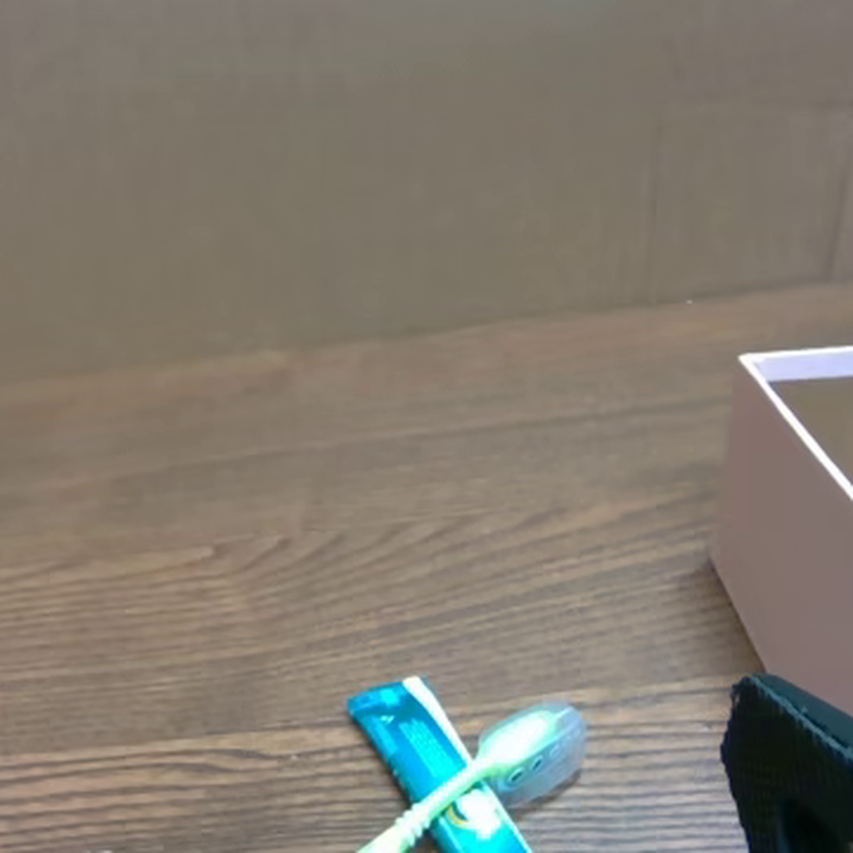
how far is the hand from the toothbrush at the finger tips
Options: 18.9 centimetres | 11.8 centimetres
18.9 centimetres
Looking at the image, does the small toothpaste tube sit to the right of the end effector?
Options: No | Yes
Yes
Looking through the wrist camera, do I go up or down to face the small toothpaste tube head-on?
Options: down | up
down
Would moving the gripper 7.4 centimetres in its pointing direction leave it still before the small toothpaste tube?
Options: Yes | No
Yes
